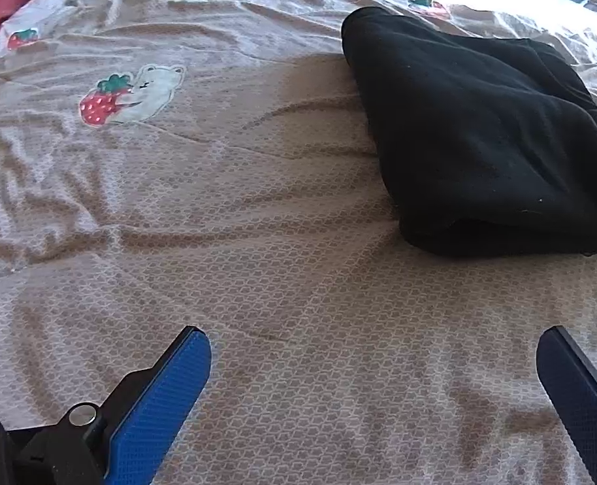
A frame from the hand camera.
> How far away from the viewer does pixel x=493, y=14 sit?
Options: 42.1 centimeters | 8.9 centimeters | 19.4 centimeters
42.1 centimeters
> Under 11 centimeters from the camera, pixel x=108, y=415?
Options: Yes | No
Yes
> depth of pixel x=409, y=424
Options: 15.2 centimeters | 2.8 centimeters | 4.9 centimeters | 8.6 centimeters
15.2 centimeters
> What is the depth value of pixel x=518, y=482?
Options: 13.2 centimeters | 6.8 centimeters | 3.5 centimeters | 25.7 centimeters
13.2 centimeters
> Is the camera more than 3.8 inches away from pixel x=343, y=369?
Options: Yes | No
Yes
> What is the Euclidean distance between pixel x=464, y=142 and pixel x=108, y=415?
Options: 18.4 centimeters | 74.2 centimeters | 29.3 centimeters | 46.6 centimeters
18.4 centimeters
